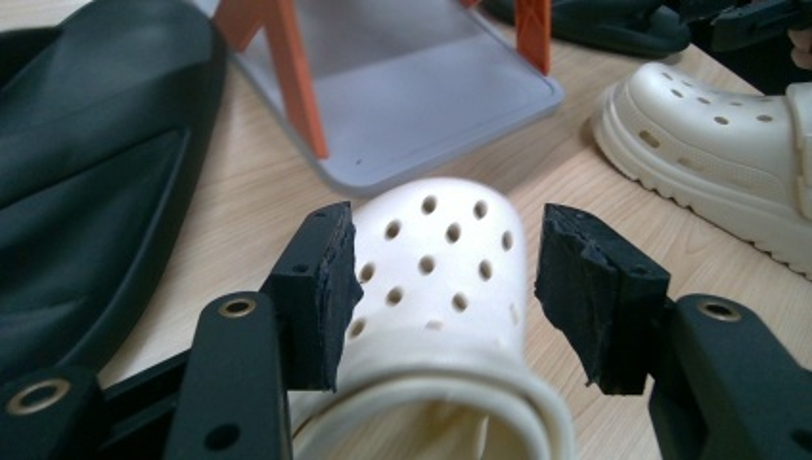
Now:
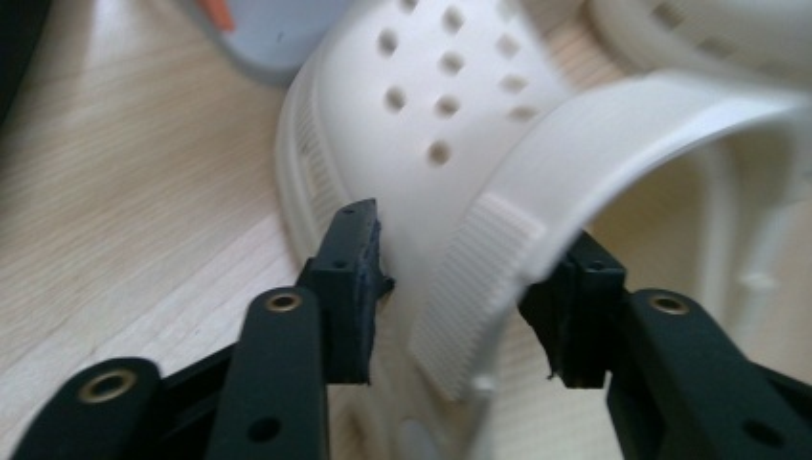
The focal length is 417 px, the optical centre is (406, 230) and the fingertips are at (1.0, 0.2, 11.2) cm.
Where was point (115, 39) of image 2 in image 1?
[246, 155]
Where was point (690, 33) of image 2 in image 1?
[668, 152]
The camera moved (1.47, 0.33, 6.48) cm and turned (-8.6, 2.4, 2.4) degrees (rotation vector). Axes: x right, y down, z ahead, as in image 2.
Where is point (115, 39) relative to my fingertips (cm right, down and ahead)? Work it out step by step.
In image 1: (246, 155)
Lens distortion: small
Without the rotation = (246, 155) rotated by (8.6, -2.4, -2.4) degrees = (214, 94)
Disparity in x = 214 - 115 = 99 px
Pixels from centre = 214 - 406 = -192 px
Depth = (focal length × move right - pixels from centre × move ahead) / disparity = (417 × 1.47 - (-192) × 6.48) / 99 = (612.99 - (-1244.16)) / 99 = 1857.15 / 99 = 18.8 cm
Right of the camera ≈ -13.3 cm
Down from the camera ≈ -8.7 cm
Offset = (right, down, depth) - fingertips = (-13.3, -8.7, 18.8) - (1.0, 0.2, 11.2) = (-14.3, -8.9, 7.6) cm
Would closing now pinch that exact spot? no
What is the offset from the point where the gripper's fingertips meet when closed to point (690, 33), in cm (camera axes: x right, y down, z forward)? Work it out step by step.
In image 1: (668, 152)
Lens distortion: small
Without the rotation = (668, 152) rotated by (8.6, -2.4, -2.4) degrees = (650, 77)
Disparity in y = 77 - 33 = 44 px
Pixels from centre = 77 - 230 = -153 px
Depth = (focal length × move down - pixels from centre × move ahead) / disparity = (417 × 0.33 - (-153) × 6.48) / 44 = (137.61 - (-991.44)) / 44 = 1129.05 / 44 = 25.7 cm
Right of the camera ≈ 17.7 cm
Down from the camera ≈ -12.3 cm
Offset = (right, down, depth) - fingertips = (17.7, -12.3, 25.7) - (1.0, 0.2, 11.2) = (16.7, -12.5, 14.5) cm
Would closing now pinch that exact spot? no
